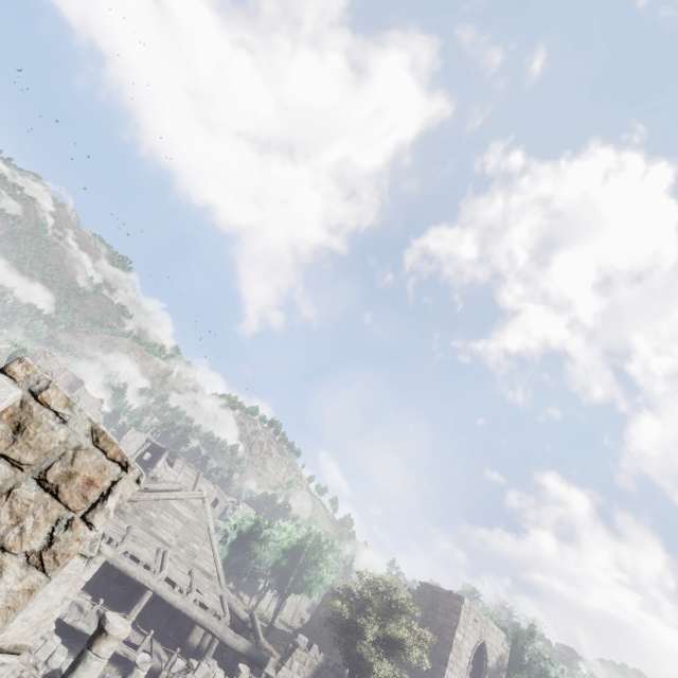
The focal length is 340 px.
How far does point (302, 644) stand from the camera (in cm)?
1661

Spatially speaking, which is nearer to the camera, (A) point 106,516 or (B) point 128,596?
(A) point 106,516

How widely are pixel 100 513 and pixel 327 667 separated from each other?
818 inches

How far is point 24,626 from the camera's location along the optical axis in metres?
2.38

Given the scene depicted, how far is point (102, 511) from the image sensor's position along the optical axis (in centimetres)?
251

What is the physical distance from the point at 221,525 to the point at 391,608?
15.7m

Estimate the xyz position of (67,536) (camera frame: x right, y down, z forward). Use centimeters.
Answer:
(-190, 138, 238)

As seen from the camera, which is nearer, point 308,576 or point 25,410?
point 25,410

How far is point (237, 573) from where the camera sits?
2997 cm

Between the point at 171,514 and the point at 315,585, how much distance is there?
1738 centimetres

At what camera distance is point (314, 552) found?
1142 inches

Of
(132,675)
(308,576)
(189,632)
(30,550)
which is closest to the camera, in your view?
(30,550)

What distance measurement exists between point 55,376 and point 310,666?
137ft

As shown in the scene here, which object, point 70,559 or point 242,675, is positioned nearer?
point 70,559

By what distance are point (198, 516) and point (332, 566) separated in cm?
1707

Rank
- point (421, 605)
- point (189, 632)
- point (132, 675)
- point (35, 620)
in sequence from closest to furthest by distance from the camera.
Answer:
point (35, 620), point (132, 675), point (189, 632), point (421, 605)

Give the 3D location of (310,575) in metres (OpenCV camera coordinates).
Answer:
(-2.45, 20.63, 29.53)

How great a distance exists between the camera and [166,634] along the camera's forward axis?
17.1 metres

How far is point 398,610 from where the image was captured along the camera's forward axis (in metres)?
19.3

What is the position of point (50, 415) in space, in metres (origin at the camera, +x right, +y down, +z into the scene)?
(-2.11, 0.56, 2.48)

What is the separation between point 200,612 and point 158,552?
11.7ft

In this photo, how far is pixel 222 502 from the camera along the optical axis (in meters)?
40.3

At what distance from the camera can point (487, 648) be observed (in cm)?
2397
